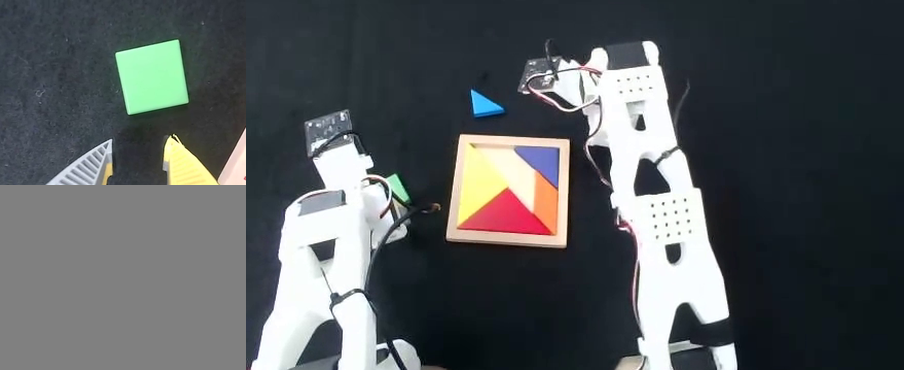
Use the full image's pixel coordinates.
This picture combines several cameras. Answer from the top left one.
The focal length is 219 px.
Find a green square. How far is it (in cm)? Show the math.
Pixel: (152, 77)
Edges: (121, 84), (184, 70)
Size in pixels = √((184 - 121)² + (84 - 70)²) = 65 px
True size ≈ 3.5 cm
Distance = focal length · true size / size in pixels = 219 · 3.5 / 65 = 11.8 cm
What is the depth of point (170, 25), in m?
0.124
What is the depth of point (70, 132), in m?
0.136
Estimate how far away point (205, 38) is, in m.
0.126
